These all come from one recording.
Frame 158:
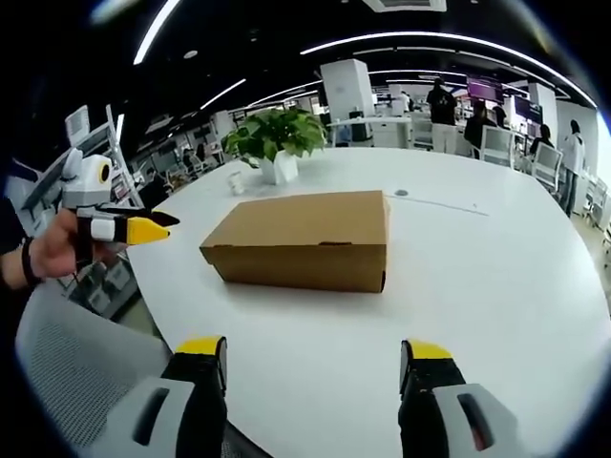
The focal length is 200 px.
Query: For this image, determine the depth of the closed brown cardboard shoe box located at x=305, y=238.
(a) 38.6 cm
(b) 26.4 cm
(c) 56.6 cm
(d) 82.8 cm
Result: b
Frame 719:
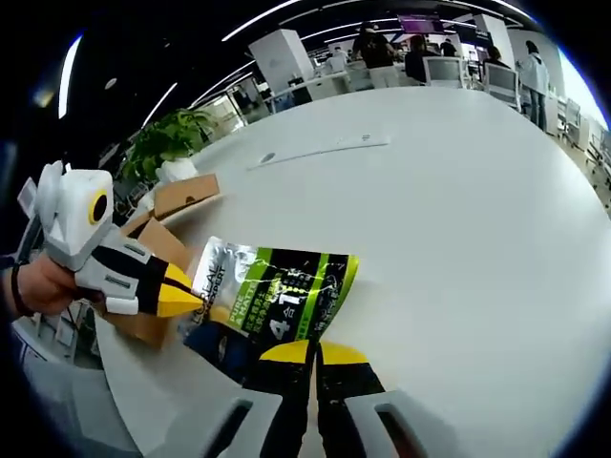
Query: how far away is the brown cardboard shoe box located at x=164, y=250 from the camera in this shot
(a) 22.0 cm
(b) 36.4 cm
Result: a
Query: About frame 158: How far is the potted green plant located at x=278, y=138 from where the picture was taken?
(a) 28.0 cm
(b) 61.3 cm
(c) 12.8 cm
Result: b
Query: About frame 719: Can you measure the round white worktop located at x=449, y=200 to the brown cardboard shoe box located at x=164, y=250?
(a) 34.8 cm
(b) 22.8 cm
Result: a
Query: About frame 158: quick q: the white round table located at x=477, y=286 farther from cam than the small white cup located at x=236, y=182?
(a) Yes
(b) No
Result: b
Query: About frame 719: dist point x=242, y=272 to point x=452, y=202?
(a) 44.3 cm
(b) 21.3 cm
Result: b
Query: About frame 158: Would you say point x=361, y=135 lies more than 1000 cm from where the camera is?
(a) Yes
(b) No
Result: b
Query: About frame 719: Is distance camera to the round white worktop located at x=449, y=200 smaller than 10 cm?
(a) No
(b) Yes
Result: a
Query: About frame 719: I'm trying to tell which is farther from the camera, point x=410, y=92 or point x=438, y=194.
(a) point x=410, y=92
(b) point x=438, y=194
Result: a
